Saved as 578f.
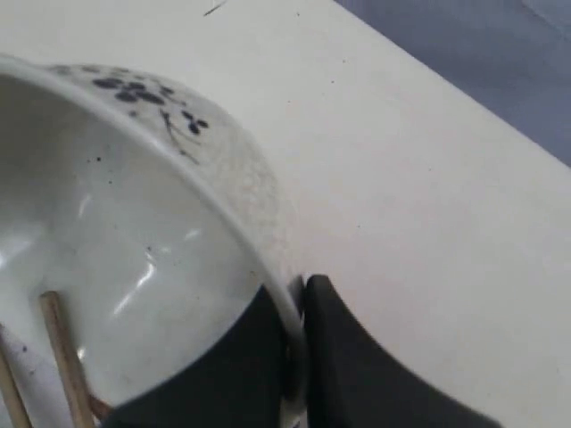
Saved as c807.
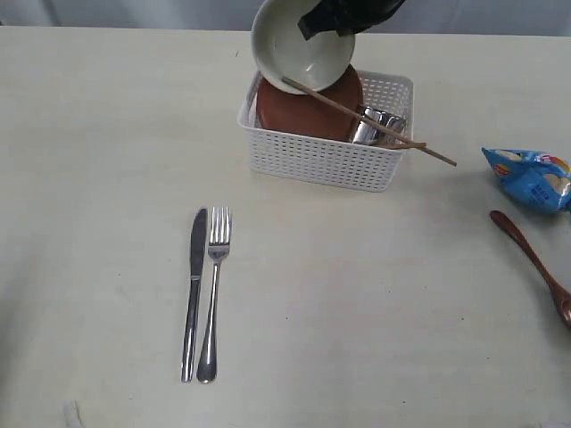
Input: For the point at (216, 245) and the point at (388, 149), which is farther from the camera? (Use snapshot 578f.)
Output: the point at (388, 149)
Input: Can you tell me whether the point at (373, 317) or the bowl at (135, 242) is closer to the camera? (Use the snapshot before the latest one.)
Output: the bowl at (135, 242)
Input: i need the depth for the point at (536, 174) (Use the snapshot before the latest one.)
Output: 32.7cm
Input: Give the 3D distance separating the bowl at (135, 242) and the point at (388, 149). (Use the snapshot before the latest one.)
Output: 19.9cm
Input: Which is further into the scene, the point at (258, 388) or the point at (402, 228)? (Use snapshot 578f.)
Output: the point at (402, 228)
